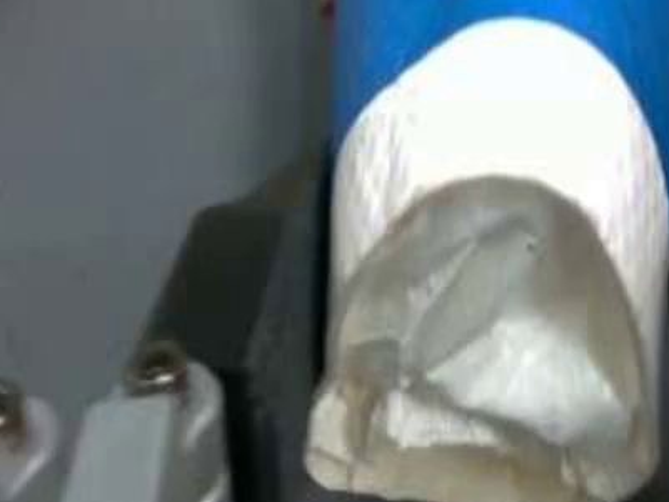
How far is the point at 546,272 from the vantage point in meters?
0.097

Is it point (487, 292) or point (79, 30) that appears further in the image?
point (79, 30)

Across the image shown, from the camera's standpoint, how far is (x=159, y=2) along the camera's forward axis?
0.212 m

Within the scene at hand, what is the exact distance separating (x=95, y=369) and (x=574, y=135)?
0.290 ft

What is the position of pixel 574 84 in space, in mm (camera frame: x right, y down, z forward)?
(29, -15, 95)

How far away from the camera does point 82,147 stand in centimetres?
17.9

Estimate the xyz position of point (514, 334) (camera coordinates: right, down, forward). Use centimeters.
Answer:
(2.3, 0.8, 10.1)

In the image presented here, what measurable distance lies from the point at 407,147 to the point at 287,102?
8.9 centimetres

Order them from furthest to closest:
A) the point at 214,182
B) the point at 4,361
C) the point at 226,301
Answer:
the point at 214,182, the point at 4,361, the point at 226,301

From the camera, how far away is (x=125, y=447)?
0.254ft

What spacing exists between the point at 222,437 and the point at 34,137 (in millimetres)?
113

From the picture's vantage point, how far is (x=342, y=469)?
4.75 inches

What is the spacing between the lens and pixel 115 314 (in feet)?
0.493

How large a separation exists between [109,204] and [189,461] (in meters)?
0.093

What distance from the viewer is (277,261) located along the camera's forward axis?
0.328 ft

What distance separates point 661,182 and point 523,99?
22 millimetres

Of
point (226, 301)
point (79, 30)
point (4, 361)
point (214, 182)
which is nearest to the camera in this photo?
point (226, 301)

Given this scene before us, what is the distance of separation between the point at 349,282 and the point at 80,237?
0.262 ft

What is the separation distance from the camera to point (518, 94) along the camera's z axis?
95 mm

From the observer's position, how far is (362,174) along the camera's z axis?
103 millimetres

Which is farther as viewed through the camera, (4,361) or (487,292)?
(4,361)

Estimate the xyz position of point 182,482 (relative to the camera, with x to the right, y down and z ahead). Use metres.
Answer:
(-0.014, 0.016, 0.080)
